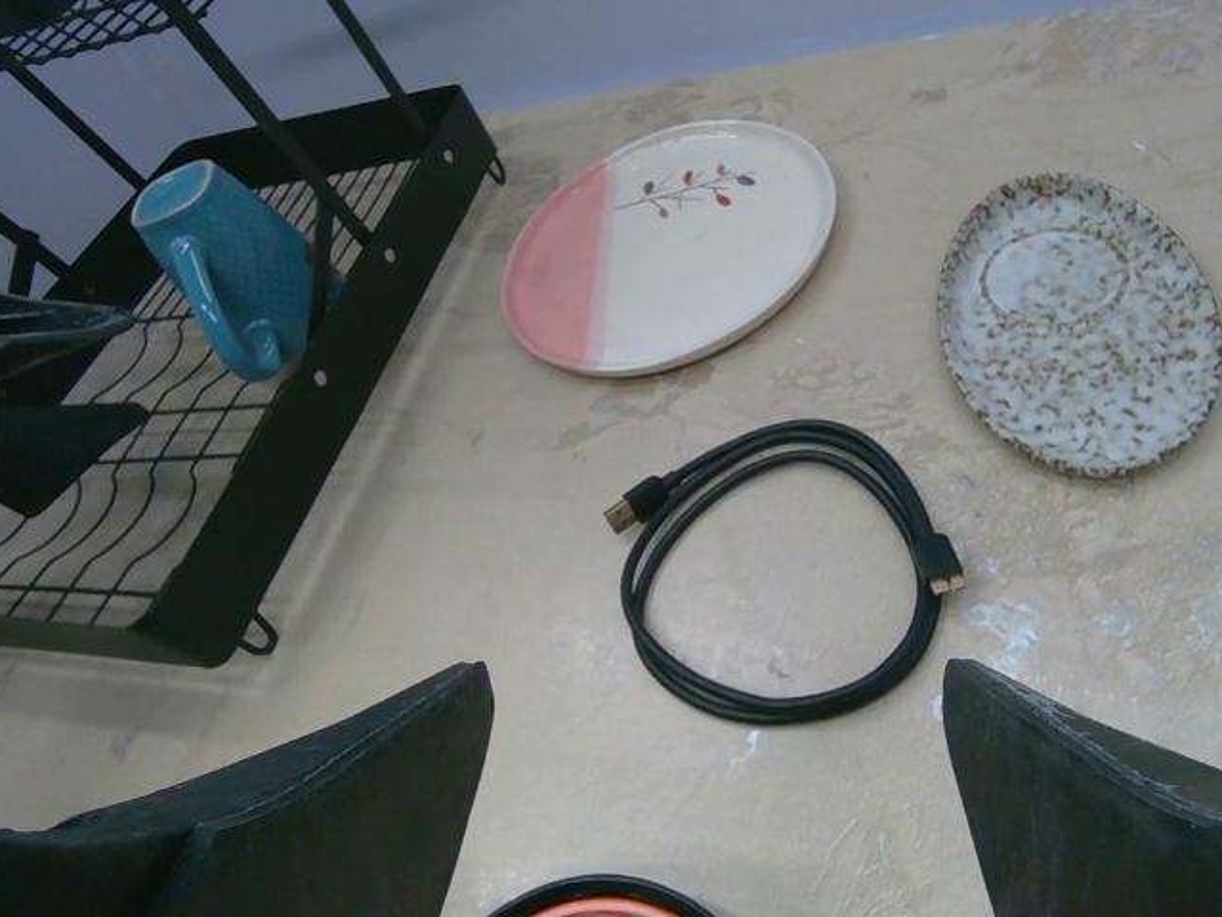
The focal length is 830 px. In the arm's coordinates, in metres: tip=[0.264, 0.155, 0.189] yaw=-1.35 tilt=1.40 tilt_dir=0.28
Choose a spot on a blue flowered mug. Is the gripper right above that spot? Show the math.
Blue flowered mug: pixel (228, 247)
Where the gripper would land: (882, 877)
Gap right in the picture ~ -0.303 m
Gap up in the picture ~ 0.322 m
Picture right, in the arm's axes = (cos(yaw), sin(yaw)) = (cos(-1.35), sin(-1.35)) = (0.219, -0.976)
Picture up, in the arm's axes = (-sin(yaw), cos(yaw)) = (0.976, 0.219)
Move = gap right * picture right + gap up * picture up = -0.303 * (0.219, -0.976) + 0.322 * (0.976, 0.219) = (0.248, 0.366) m
New position = tip + move = (0.264, 0.155) + (0.248, 0.366) = (0.512, 0.521) m
Distance to move = sqrt(0.248**2 + 0.366**2) = 0.442 m
Lined up (within 0.02 m)? 0.442 >= 0.02, so no
